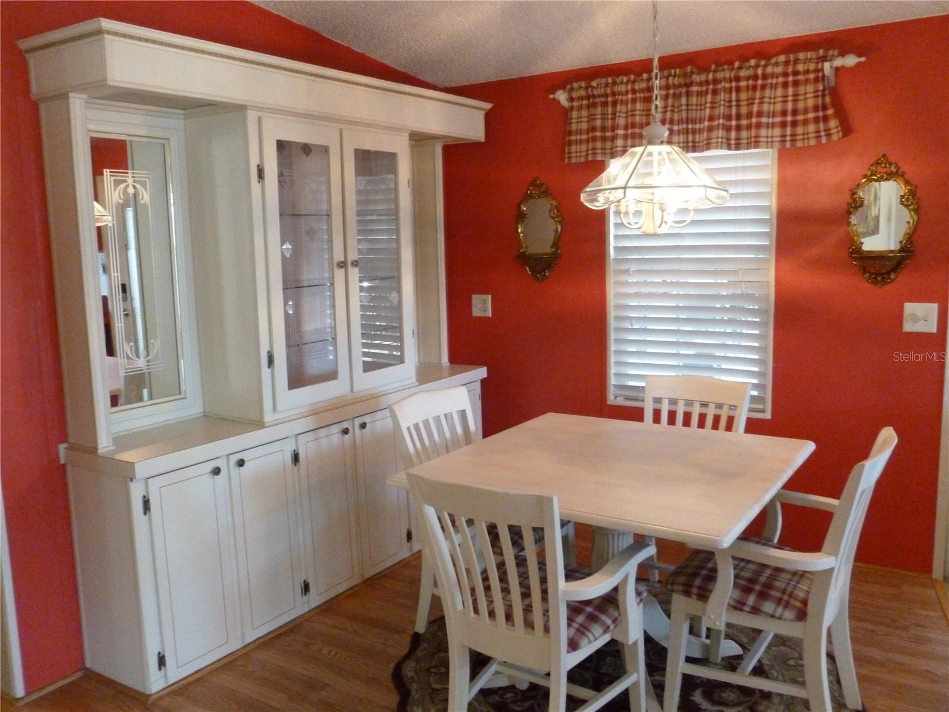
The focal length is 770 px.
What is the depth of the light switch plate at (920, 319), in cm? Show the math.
Edges: (902, 317), (937, 317)
Real size ≈ 14.6 cm
Size in the image = 937 - 902 = 35 px
Depth = focal length · real size / size in the image = 770 · 14.6 / 35 = 321.2 cm
